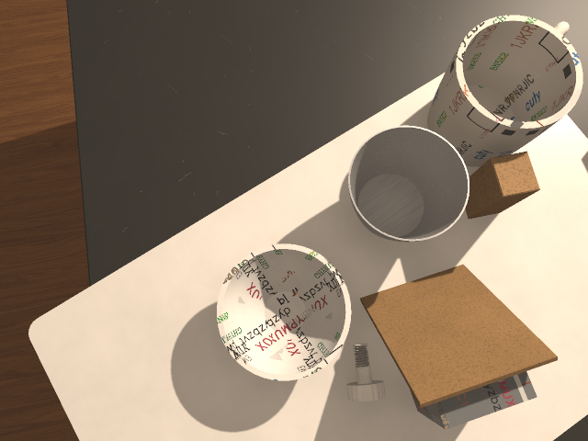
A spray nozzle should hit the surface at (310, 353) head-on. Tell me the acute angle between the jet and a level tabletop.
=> 34°
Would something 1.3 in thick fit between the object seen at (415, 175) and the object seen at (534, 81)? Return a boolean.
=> false
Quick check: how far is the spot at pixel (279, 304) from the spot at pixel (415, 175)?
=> 6.3 in
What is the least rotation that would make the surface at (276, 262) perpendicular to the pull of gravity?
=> 57°
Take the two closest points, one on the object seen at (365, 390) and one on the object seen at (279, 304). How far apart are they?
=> 0.9 in
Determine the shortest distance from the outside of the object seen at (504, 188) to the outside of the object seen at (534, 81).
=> 0.4 in
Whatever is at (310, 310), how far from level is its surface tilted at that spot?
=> 48°
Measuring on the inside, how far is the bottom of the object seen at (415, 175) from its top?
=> 2.6 in
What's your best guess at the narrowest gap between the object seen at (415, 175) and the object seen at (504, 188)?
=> 0.8 in
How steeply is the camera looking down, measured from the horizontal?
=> 77°
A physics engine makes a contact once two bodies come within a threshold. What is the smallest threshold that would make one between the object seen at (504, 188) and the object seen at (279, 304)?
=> 5.0 in
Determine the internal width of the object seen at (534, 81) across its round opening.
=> 3.2 in
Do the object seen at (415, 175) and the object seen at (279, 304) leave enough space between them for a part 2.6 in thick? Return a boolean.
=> false
